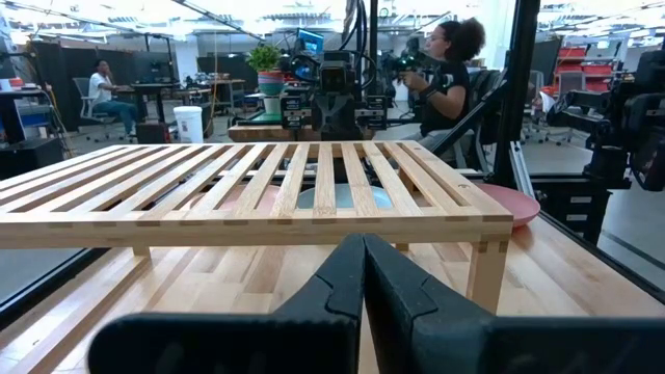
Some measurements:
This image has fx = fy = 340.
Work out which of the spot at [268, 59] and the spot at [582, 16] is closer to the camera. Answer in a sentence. Between the spot at [268, 59] and the spot at [582, 16], the one closer to the camera is the spot at [268, 59].
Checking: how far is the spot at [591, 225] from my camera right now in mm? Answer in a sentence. The range from the camera to the spot at [591, 225] is 767 mm.
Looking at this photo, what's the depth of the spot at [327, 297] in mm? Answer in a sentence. From where the picture was taken, the spot at [327, 297] is about 64 mm away.
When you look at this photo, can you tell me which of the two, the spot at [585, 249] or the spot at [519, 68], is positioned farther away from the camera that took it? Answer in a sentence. Of the spot at [585, 249] and the spot at [519, 68], the camera is farther from the spot at [519, 68].
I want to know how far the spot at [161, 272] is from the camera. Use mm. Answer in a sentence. The camera sees the spot at [161, 272] at a depth of 462 mm.
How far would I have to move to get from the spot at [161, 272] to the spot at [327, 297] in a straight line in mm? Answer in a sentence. distance from the spot at [161, 272] to the spot at [327, 297] is roughly 473 mm
